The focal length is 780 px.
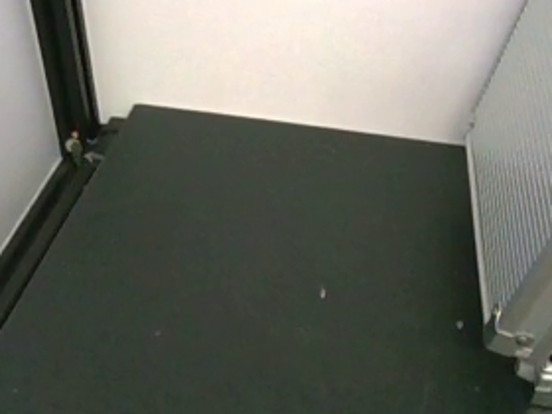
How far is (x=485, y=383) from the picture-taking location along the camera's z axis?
44.5cm

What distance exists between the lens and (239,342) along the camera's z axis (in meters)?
0.461

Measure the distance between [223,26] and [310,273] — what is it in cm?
20.7

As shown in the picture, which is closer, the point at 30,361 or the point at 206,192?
the point at 30,361

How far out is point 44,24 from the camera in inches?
23.44

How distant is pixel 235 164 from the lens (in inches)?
23.44

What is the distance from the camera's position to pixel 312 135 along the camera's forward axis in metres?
0.627

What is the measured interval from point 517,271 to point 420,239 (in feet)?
0.470

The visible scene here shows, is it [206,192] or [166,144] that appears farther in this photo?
[166,144]

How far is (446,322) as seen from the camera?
0.481 m

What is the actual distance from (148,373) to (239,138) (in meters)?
0.241

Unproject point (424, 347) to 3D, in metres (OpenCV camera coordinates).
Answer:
(0.088, 0.084, 0.463)

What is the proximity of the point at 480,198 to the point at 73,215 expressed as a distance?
0.274 m

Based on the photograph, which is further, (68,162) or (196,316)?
(68,162)

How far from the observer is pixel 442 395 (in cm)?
43.7

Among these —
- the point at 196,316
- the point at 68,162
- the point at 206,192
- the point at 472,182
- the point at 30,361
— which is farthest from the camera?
the point at 68,162

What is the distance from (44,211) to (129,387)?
22.8 centimetres

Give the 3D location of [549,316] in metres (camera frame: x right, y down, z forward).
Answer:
(0.133, 0.054, 0.390)

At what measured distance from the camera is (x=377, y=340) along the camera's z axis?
18.38 inches

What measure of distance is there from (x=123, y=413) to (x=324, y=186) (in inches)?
9.39

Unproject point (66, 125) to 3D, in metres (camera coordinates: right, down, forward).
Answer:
(-0.179, -0.069, 0.655)

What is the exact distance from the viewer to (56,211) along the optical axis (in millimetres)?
605

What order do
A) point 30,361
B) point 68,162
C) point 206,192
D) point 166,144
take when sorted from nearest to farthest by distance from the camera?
point 30,361 < point 206,192 < point 166,144 < point 68,162
